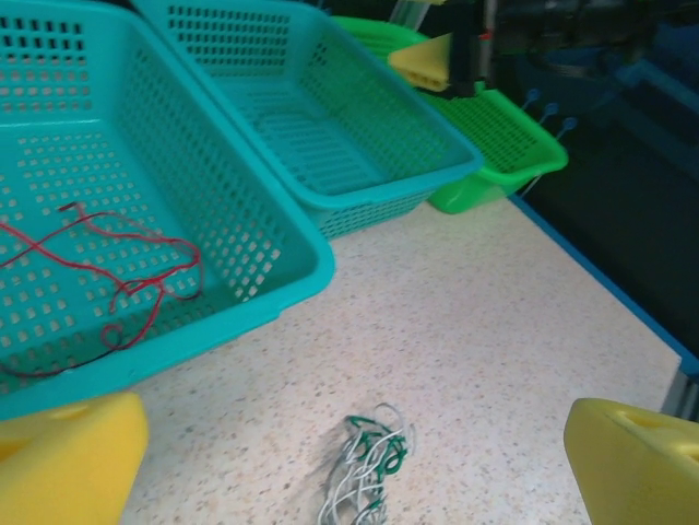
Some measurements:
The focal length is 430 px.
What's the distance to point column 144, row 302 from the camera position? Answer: 32.0 centimeters
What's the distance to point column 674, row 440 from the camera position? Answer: 7.0 centimeters
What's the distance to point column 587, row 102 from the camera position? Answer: 61.3 centimeters
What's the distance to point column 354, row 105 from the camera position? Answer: 56.4 centimeters
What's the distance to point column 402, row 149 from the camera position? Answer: 52.8 centimeters
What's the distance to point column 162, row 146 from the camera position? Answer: 37.9 centimeters
